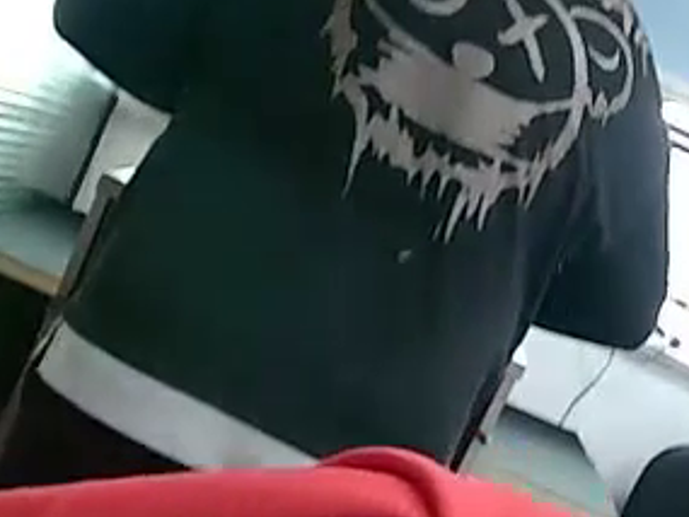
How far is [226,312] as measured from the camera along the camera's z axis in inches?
34.98

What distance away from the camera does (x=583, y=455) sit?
2.206 meters

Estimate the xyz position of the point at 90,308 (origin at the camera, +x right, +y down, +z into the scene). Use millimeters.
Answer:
(-203, 42, 929)

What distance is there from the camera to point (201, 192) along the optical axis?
3.002 ft

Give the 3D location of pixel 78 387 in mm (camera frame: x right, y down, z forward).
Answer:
(-210, 105, 913)

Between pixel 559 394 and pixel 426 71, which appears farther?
pixel 559 394

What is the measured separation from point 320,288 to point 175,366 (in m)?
0.129

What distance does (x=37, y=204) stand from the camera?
97.57 inches

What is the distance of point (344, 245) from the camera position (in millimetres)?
893

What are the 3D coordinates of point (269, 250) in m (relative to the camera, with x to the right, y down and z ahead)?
(-0.059, -0.006, 0.894)

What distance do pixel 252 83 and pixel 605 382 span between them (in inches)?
64.07

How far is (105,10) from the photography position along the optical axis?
1.003m

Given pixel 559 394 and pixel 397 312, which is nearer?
pixel 397 312

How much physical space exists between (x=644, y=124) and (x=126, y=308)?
0.462 meters

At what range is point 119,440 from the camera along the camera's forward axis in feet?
2.951

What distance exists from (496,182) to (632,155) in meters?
0.136

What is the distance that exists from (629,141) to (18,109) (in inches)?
61.26

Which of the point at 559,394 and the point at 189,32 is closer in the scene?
the point at 189,32

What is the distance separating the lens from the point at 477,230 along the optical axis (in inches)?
35.62

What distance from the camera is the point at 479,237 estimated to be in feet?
2.974

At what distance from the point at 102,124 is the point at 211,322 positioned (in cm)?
184.2
